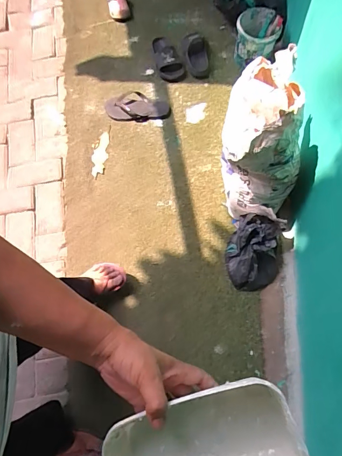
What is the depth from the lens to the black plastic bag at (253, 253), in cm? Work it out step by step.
Edges: (253, 214), (253, 292)
Actual span across the line of sight ≈ 24.6 cm
Apparent span = 292 − 214 = 78 px
Focal length ≈ 360 px
Depth = focal length × actual span ÷ apparent span = 360 × 24.6 ÷ 78 = 113.5 cm
